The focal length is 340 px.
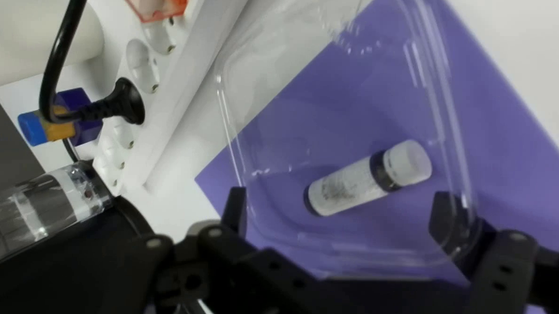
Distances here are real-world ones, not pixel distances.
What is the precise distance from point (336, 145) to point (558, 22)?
0.395 ft

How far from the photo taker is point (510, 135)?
16.0 centimetres

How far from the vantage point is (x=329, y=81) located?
20.7 centimetres

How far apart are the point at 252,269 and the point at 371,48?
14.0 cm

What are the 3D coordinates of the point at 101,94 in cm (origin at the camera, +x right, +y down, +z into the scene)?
(-20.9, -7.3, 40.3)

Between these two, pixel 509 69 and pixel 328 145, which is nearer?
pixel 509 69

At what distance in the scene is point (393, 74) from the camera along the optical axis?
0.182 meters

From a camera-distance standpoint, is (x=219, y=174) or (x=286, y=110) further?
(x=219, y=174)

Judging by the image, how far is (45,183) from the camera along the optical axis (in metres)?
0.451

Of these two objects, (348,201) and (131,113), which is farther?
(131,113)

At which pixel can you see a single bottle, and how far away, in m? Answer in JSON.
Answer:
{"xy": [368, 179], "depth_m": 0.185}

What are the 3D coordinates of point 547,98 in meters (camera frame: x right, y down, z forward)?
(0.113, -0.025, 0.147)

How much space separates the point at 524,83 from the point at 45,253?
1.628 ft

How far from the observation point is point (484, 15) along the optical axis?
14.9cm

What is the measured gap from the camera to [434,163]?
187 millimetres

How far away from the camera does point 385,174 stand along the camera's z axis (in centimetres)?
17.8

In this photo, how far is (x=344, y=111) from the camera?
0.208 m

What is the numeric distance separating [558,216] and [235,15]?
20.8 cm
